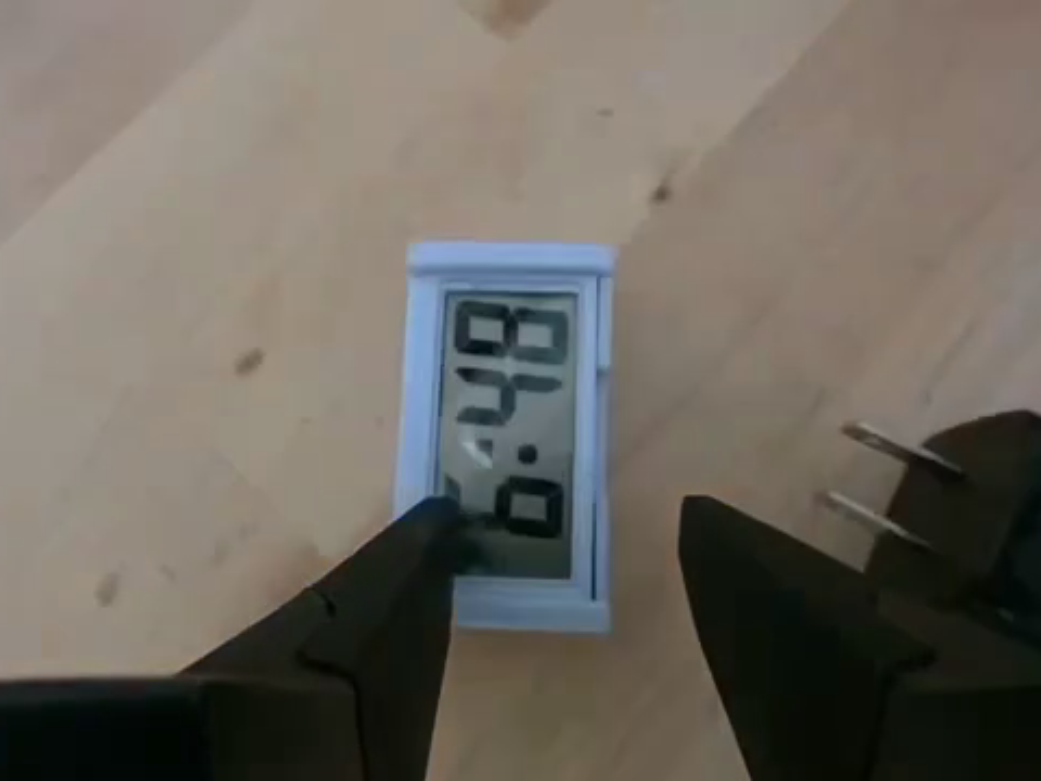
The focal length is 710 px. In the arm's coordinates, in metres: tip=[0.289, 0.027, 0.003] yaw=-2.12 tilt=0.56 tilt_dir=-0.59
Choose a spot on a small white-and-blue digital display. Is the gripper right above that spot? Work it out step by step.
Small white-and-blue digital display: pixel (508, 437)
Going straight down, the gripper lands at: (560, 521)
Error right in the picture ~ -0.008 m
Error up in the picture ~ 0.014 m
Picture right, in the arm's axes = (cos(yaw), sin(yaw)) = (cos(-2.12), sin(-2.12)) = (-0.522, -0.853)
Picture up, in the arm's axes = (-sin(yaw), cos(yaw)) = (0.853, -0.522)
Move = error right * picture right + error up * picture up = -0.008 * (-0.522, -0.853) + 0.014 * (0.853, -0.522) = (0.016, 0.000) m
Target = tip + move = (0.289, 0.027) + (0.016, 0.000) = (0.305, 0.027) m
Length of the move = sqrt(0.016**2 + 0.000**2) = 0.016 m
Lined up (within 0.02 m)? 0.016 < 0.02, so yes
